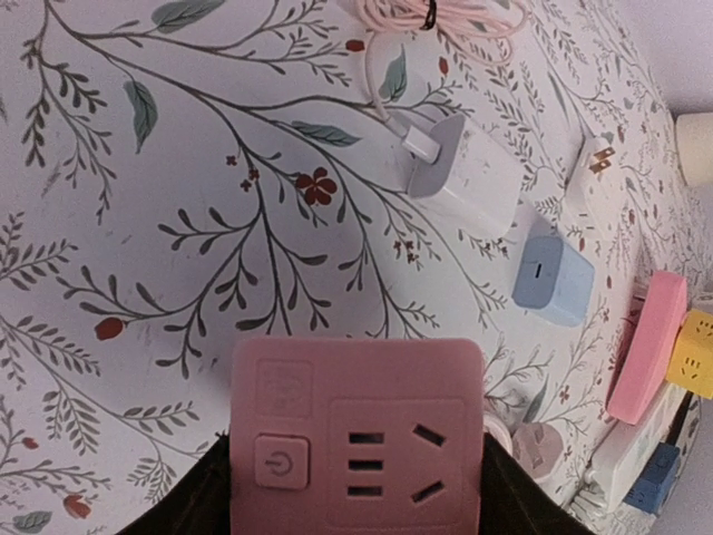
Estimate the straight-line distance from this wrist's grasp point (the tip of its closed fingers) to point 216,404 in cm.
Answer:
6.4

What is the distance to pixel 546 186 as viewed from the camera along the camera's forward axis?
211 mm

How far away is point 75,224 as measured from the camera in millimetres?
106

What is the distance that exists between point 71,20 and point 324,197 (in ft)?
0.42

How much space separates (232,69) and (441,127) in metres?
0.09

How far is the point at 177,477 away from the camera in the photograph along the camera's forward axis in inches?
4.84

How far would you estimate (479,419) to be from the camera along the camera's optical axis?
81mm

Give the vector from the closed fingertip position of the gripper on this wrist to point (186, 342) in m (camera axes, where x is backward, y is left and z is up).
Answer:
(-0.032, 0.060, 0.023)

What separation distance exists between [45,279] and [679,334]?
1.479 feet

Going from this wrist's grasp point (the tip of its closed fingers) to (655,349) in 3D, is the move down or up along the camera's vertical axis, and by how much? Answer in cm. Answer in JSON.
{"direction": "down", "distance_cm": 2.0}

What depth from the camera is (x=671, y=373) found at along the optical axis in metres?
0.27

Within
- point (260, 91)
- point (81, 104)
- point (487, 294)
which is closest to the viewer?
point (81, 104)

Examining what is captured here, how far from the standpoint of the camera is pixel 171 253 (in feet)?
0.40

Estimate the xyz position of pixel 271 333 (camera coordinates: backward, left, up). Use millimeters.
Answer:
(-140, 31, -27)

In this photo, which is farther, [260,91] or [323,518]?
[260,91]

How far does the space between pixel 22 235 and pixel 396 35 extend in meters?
0.18

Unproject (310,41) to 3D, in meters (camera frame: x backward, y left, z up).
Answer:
(-0.141, 0.018, 0.093)

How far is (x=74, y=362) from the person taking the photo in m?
0.11

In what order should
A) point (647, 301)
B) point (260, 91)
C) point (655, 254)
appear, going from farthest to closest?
point (655, 254)
point (647, 301)
point (260, 91)

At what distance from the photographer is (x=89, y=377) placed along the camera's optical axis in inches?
4.29

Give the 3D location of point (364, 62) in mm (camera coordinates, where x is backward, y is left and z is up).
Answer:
(-153, -5, 88)

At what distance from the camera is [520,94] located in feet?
0.66

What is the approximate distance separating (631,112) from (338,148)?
0.32 m

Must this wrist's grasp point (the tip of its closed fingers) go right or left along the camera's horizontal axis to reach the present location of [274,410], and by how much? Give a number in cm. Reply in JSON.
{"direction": "left", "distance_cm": 1.8}

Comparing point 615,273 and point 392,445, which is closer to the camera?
point 392,445

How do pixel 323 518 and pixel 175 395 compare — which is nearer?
pixel 323 518
